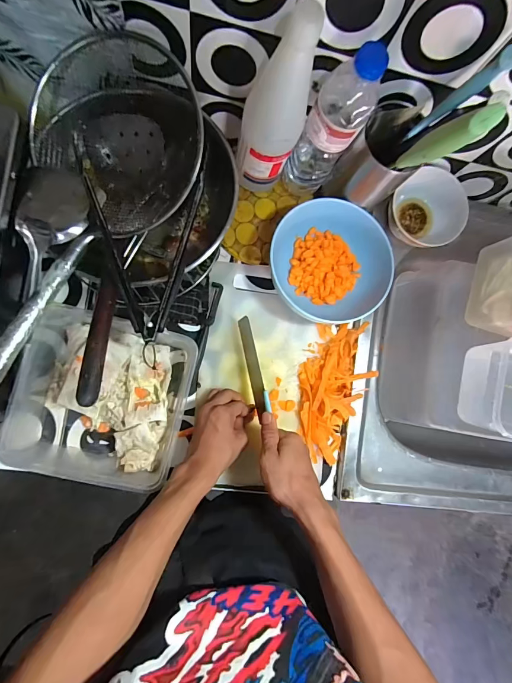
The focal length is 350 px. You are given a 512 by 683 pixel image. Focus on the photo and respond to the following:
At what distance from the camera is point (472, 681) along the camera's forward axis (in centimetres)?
140.4

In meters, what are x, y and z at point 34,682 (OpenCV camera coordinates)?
(-0.156, 0.240, 0.245)

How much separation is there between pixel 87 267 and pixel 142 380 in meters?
0.162

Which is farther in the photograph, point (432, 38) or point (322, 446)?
point (322, 446)

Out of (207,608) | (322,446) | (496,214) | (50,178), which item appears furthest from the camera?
(496,214)

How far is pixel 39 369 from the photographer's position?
0.450 m

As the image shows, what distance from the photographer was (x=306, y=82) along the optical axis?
0.343 meters

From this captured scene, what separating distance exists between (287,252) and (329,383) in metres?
0.203

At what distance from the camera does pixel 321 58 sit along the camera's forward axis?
373 millimetres

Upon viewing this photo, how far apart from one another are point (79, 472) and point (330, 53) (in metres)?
0.594

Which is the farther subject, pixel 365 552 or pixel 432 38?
pixel 365 552

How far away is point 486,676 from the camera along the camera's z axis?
4.646ft

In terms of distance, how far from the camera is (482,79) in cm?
33.3

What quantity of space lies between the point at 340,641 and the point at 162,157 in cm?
57.8

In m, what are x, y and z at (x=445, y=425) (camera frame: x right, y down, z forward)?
(0.292, 0.129, 0.534)

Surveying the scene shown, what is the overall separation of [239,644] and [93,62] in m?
0.638

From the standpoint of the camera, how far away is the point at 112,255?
373mm

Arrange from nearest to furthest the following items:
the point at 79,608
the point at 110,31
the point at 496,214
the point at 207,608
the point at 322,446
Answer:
the point at 79,608 < the point at 207,608 < the point at 110,31 < the point at 322,446 < the point at 496,214

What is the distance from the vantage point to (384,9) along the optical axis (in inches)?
12.34

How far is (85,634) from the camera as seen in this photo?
0.276 metres

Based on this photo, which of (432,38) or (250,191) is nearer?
(432,38)

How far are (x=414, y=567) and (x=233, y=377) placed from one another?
4.393 ft

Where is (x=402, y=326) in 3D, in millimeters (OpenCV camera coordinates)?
(255, -26, 604)
